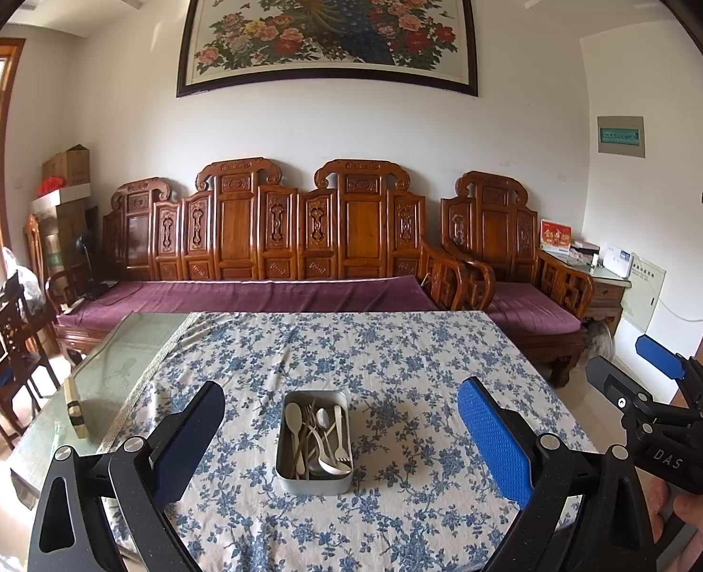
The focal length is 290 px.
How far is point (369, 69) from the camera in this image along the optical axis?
1.315 metres

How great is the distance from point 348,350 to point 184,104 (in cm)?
171.9

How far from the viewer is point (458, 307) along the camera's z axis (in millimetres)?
1103

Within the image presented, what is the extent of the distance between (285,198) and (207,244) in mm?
524

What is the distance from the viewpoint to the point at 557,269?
1.396m

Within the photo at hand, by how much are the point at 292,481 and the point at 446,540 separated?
0.257 meters

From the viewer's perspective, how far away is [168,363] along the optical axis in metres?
0.662

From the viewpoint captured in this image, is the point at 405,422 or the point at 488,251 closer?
the point at 405,422

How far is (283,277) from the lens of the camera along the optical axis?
5.203 ft

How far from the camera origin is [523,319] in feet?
3.712

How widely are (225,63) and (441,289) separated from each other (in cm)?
175.3

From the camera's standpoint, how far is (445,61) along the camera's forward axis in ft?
4.239

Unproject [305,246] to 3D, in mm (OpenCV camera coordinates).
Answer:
(-247, -216, 1563)

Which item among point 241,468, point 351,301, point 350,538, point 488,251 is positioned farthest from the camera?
point 488,251

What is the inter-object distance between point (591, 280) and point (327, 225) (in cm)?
146.3

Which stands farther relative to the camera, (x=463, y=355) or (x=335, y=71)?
(x=335, y=71)

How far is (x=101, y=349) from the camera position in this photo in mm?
670

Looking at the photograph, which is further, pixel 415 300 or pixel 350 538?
pixel 415 300

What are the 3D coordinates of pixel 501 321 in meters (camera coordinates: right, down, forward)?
(0.646, 0.146, 1.126)

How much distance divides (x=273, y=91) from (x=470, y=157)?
3.983 ft

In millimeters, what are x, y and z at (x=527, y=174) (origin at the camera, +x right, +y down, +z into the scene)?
(1154, -744, 1565)

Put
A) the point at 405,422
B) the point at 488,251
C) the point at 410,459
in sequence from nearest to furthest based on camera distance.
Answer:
the point at 410,459 < the point at 405,422 < the point at 488,251

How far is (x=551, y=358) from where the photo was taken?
1174 mm
